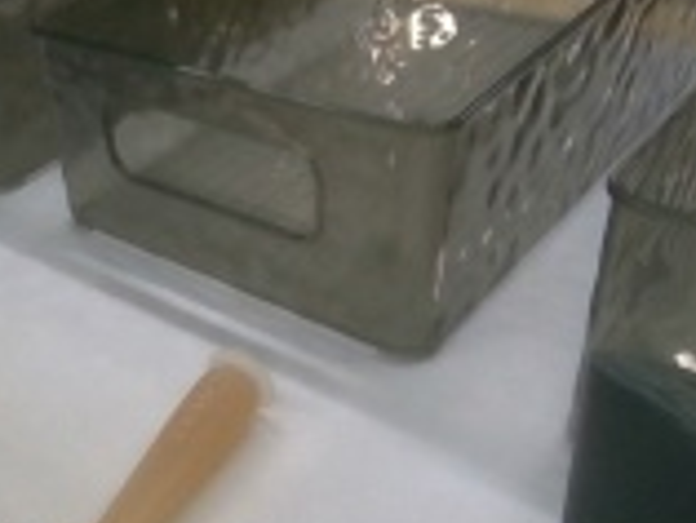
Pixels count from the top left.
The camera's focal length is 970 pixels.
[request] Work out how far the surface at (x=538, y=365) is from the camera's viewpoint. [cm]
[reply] approx. 29.4 cm
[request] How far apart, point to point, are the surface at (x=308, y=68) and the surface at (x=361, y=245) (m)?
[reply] approx. 0.200 m
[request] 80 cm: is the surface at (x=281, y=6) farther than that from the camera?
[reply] no
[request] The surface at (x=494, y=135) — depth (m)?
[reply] approx. 0.274 m
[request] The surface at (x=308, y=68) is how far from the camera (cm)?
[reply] approx. 45.7 cm
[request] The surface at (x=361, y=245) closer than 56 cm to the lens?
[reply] yes
